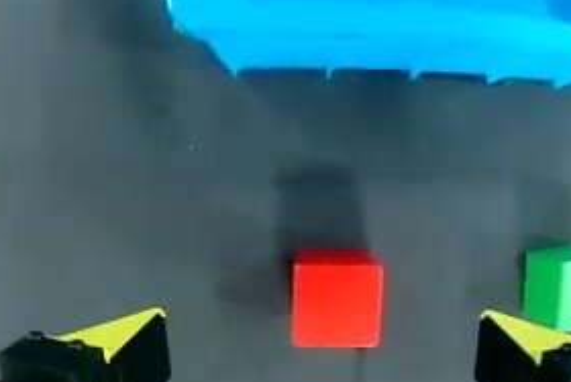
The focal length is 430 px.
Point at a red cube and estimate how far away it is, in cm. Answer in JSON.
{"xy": [337, 297], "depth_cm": 13.6}
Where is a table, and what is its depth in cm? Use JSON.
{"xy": [58, 133], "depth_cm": 16.0}
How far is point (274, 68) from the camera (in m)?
0.165
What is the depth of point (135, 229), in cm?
16.1
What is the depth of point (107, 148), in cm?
16.2
